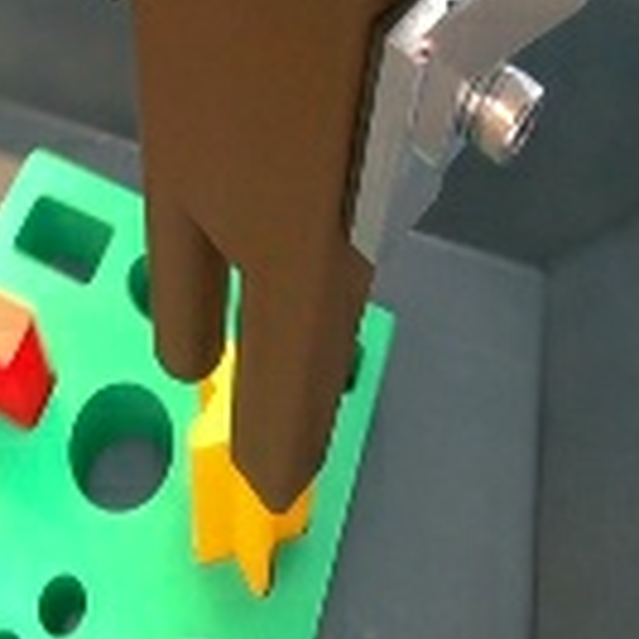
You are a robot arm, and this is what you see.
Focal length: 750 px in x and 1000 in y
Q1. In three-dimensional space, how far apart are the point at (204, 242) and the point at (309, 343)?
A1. 4.3 cm

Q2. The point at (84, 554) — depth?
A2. 35.1 cm

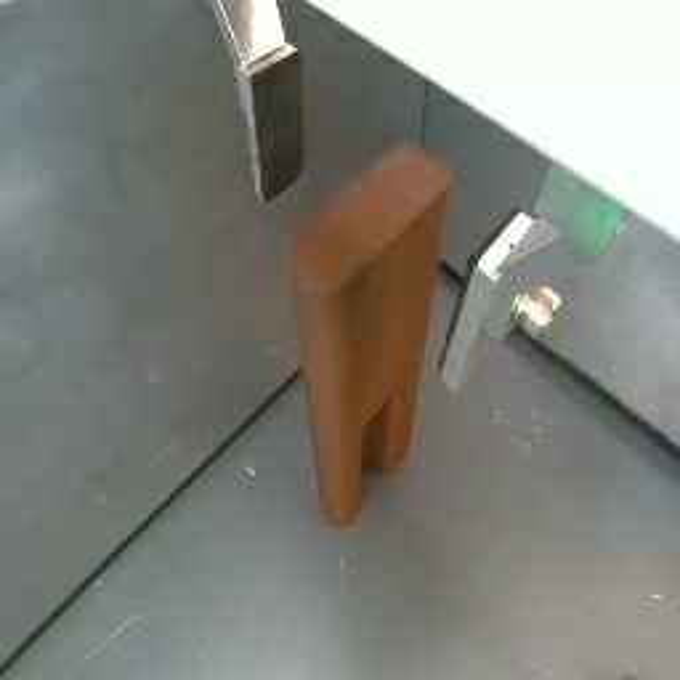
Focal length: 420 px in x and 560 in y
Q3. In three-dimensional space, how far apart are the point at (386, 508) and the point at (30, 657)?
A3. 19.8 cm

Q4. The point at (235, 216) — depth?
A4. 26.0 cm

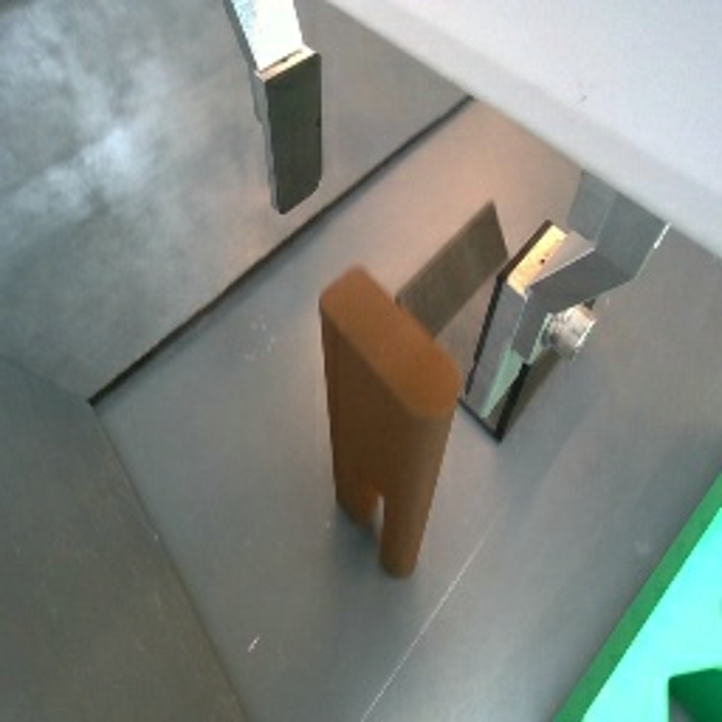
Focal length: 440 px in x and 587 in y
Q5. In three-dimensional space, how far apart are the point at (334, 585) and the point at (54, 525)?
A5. 16.1 cm

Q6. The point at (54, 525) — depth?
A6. 24.2 cm

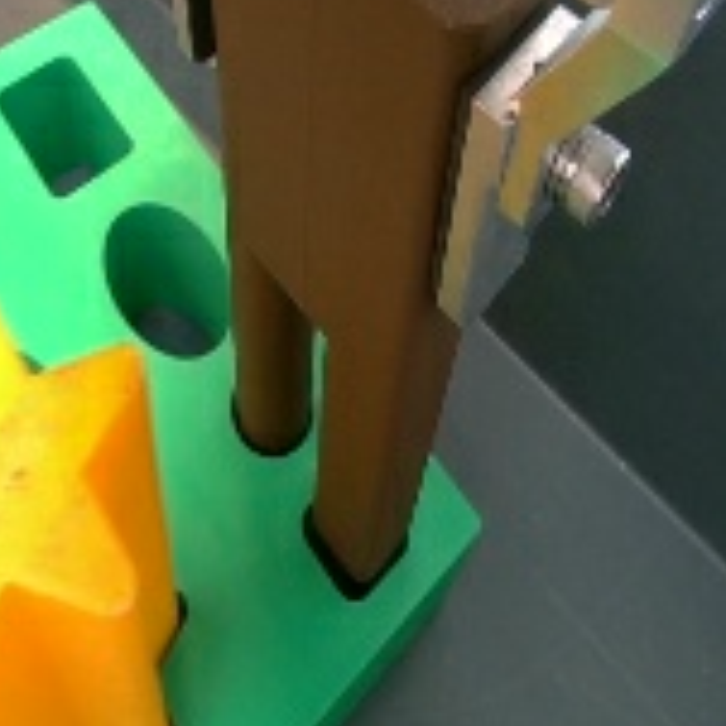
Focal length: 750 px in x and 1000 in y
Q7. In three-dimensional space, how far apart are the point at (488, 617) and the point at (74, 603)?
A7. 19.3 cm

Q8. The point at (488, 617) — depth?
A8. 27.8 cm

